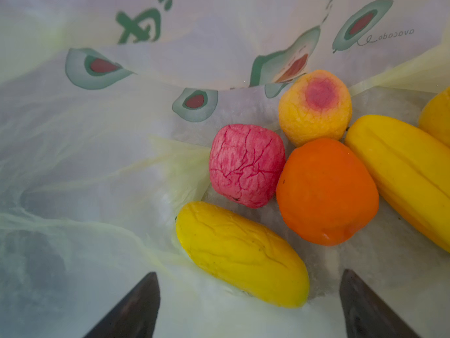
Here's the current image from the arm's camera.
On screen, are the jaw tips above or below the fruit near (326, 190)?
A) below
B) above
A) below
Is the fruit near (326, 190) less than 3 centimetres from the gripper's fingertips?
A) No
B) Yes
A) No
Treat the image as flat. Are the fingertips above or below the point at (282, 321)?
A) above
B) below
A) above
